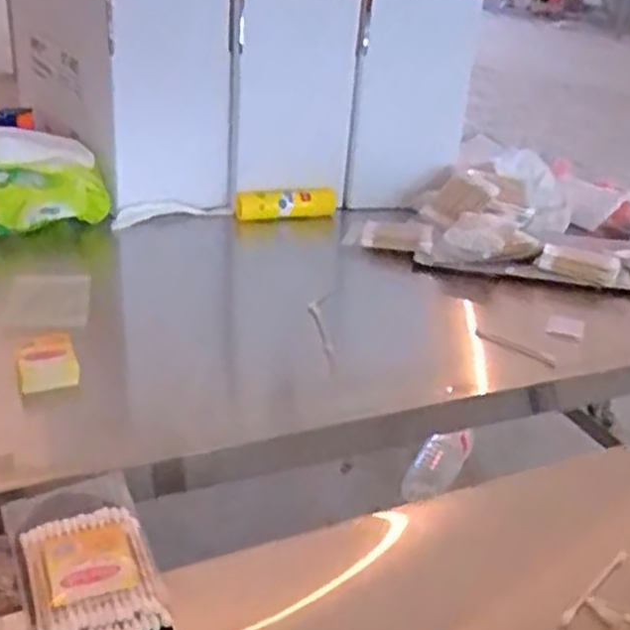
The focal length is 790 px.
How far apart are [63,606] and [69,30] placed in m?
0.688

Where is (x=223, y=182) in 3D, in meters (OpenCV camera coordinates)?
(-0.104, -0.152, 0.902)

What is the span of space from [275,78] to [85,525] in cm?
74.2

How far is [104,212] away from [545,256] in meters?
0.451

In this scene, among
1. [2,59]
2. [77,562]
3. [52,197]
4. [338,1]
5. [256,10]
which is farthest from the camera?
[2,59]

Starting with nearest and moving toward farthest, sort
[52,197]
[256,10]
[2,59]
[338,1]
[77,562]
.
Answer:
1. [77,562]
2. [52,197]
3. [338,1]
4. [256,10]
5. [2,59]

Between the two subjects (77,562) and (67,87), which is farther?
(67,87)

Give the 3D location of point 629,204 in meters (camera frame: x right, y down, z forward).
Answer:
(0.354, -0.124, 0.905)

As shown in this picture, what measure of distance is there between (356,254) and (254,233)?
12.7 cm

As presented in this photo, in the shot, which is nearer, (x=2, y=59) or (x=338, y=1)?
(x=338, y=1)

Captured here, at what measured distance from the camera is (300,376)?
96.8 centimetres

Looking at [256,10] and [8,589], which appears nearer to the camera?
[8,589]

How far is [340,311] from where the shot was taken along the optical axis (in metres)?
0.896

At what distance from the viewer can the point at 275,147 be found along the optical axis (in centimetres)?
108.5

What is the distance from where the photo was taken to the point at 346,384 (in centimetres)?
93.6

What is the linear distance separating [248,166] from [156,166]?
0.202 metres

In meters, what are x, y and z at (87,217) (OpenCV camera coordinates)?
(-0.235, -0.101, 0.813)

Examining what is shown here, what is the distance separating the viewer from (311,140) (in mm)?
1027

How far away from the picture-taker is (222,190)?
0.903 m

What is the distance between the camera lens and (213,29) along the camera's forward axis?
2.752 ft

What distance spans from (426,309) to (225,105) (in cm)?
31.2

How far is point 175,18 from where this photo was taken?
2.847 ft

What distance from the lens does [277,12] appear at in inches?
37.91
